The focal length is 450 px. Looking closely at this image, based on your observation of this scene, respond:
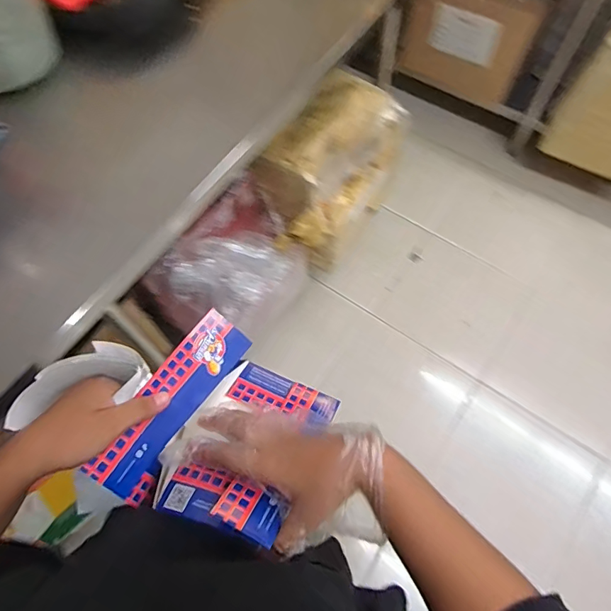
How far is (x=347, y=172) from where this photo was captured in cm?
113.2

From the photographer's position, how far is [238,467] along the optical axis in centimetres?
37.2

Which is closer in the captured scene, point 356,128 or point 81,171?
point 81,171

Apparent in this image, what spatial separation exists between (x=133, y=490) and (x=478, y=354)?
3.903 feet

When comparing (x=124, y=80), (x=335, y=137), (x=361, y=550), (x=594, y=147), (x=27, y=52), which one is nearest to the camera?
(x=361, y=550)

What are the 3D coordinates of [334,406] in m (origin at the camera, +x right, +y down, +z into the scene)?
(0.030, 0.105, 0.472)

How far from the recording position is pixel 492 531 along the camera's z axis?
1256 mm

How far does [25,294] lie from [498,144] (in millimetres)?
1560

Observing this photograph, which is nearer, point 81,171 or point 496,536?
point 81,171

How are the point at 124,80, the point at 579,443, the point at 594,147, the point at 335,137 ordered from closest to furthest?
the point at 124,80 → the point at 335,137 → the point at 579,443 → the point at 594,147

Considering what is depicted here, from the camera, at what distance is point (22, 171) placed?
0.889 metres

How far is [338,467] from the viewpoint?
337 mm

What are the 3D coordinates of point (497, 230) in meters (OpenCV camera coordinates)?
(0.730, -0.288, 1.730)

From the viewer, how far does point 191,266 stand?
97.5 centimetres

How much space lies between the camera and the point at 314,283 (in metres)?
1.461

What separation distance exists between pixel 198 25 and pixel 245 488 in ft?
3.212

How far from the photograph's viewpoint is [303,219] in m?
1.087

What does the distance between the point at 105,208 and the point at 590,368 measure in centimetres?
133.5

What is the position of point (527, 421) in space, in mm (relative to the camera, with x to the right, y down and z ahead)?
(640, 334, 1307)

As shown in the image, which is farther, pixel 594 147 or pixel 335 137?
pixel 594 147

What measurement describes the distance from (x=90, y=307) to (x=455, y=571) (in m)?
0.579

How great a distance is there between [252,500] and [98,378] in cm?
16.1

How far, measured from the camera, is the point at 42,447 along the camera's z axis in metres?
0.335
